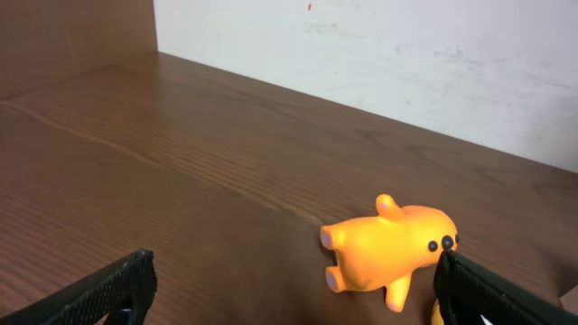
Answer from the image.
[request] How far left or right of the fingertips is the orange toy in cm?
[reply] 8.2 cm to the right
[request] Along the gripper's pointing direction, how far is the fingertip plane from the orange toy in cm?
[reply] 12.0 cm
